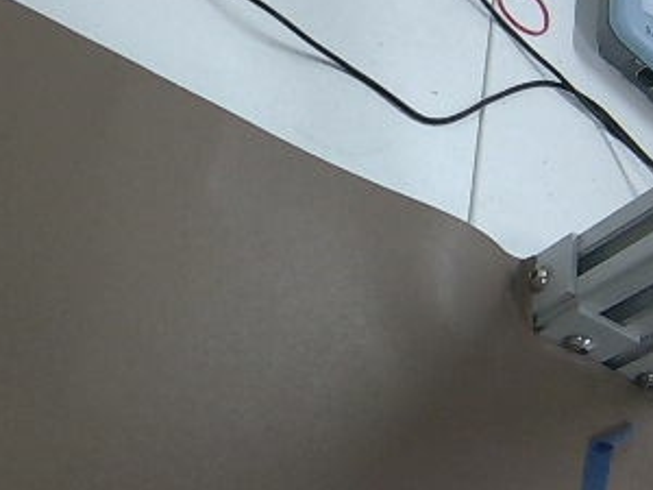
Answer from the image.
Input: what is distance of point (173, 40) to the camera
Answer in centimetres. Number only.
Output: 50.0
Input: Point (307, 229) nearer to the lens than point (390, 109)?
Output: yes
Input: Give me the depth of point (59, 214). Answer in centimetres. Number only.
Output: 30.3
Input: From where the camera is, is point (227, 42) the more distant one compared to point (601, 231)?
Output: yes
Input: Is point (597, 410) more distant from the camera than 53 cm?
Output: no
